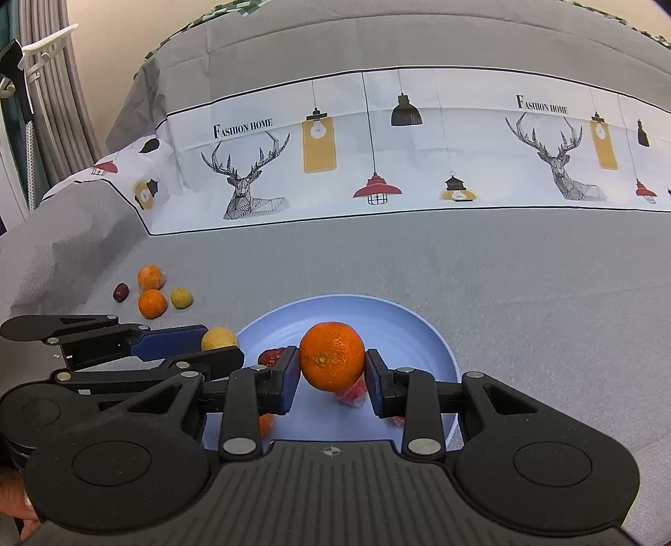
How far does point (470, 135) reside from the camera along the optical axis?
0.485 metres

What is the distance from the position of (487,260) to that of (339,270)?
0.583 ft

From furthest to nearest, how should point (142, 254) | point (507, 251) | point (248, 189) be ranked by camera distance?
1. point (248, 189)
2. point (142, 254)
3. point (507, 251)

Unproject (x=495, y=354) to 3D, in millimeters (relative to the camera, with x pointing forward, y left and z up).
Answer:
(237, -138, -61)

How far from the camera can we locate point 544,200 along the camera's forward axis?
0.432 m

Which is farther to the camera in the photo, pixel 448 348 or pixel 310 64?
pixel 310 64

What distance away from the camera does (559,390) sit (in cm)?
19.2

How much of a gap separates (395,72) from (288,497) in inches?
24.54

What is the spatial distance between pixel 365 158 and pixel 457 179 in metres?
0.166

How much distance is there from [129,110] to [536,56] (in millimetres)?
975

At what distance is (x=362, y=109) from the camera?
0.513m

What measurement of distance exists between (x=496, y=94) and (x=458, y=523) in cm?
64.6

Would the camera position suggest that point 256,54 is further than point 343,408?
Yes

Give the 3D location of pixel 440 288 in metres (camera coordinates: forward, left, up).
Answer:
(0.316, -0.113, -0.006)

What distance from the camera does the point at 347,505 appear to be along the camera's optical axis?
4.3 cm

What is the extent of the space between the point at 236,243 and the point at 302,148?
22.6 cm

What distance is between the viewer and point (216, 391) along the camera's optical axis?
3.42 inches

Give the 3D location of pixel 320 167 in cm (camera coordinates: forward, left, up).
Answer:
(54.1, 2.2, 20.7)

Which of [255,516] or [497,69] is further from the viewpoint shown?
[497,69]

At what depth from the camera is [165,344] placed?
17.3 cm

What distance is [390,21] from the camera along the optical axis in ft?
1.451

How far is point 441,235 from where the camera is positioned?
15.56 inches

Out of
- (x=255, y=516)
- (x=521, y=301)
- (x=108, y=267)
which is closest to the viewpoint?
(x=255, y=516)
